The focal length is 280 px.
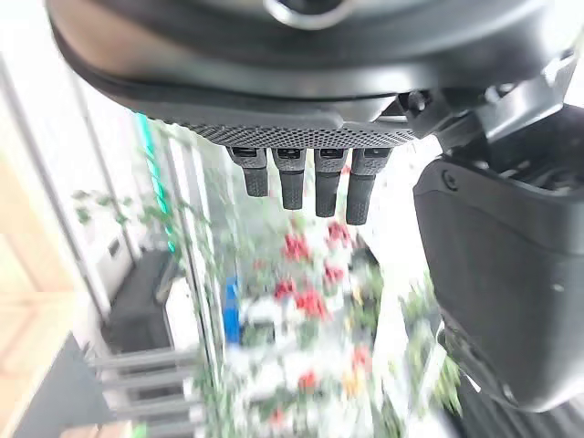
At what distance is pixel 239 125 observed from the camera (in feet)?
0.214

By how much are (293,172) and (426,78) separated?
0.368 ft

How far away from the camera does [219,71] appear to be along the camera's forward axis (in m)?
0.051

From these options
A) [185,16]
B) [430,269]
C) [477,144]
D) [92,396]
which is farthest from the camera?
[92,396]

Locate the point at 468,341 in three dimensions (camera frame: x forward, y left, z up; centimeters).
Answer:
(8.7, -5.1, -3.6)

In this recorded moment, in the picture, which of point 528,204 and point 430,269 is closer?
point 528,204

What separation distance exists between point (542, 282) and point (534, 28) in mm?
49

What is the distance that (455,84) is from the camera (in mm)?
53

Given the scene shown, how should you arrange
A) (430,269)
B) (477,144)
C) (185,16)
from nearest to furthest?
(185,16) < (477,144) < (430,269)

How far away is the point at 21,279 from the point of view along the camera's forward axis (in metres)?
0.428

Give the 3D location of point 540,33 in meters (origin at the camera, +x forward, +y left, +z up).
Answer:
(0.045, -0.038, 0.032)

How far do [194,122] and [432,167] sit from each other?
0.201 feet

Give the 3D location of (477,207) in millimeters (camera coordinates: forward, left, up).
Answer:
(67, -42, 5)

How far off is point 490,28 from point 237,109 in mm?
46

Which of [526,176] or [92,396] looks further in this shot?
[92,396]

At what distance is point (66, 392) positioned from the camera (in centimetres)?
61.0

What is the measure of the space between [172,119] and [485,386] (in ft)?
0.390

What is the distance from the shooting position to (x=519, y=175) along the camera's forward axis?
0.206 ft

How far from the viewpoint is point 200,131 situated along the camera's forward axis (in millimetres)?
82

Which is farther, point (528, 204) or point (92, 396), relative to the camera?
point (92, 396)

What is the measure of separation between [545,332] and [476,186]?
0.038 metres

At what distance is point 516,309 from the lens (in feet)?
0.222

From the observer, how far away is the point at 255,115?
0.193 ft
